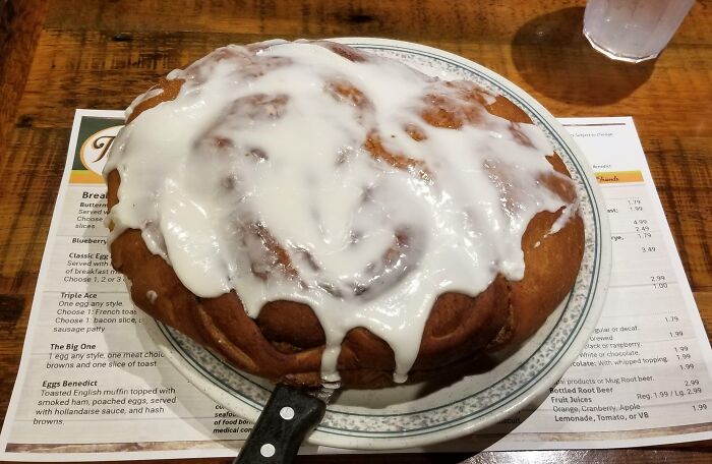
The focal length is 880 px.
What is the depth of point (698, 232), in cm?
63.3
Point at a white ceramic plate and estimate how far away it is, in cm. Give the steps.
Location: (470, 392)
Endpoints: (311, 441), (592, 176)
Size in pixels = sqrt((592 - 311)^2 + (441 - 176)^2) = 386 px
Real size: about 21.9 cm
Distance = focal length * real size / size in pixels = 880 * 21.9 / 386 = 49.9 cm
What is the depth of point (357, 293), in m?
0.461
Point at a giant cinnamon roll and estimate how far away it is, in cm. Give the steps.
Location: (337, 216)
Endpoints: (109, 179), (581, 252)
Size in pixels = sqrt((581 - 109)^2 + (252 - 179)^2) = 478 px
Real size: about 26.3 cm
Distance = focal length * real size / size in pixels = 880 * 26.3 / 478 = 48.4 cm
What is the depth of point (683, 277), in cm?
60.5
